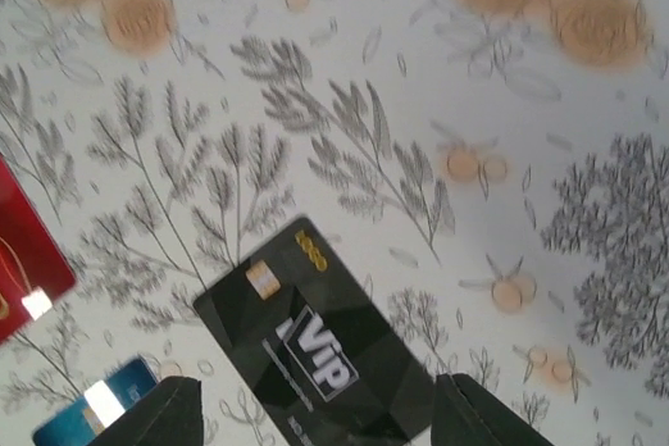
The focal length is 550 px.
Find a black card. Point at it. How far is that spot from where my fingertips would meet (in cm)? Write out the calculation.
Where the fingertips would meet: pixel (323, 404), depth ≈ 9.5 cm
Black card: pixel (338, 379), depth ≈ 19.3 cm
Forward = object depth - fingertip depth = 19.3 - 9.5 = 9.8 cm
Right of the fingertips ≈ 0.7 cm
Down from the fingertips ≈ 2.6 cm
Distance = √(forward² + right² + down²) = √(9.8² + 0.7² + 2.6²) = 10.2 cm
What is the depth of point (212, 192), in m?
0.207
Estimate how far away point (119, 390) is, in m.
0.204
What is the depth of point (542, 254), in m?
0.187
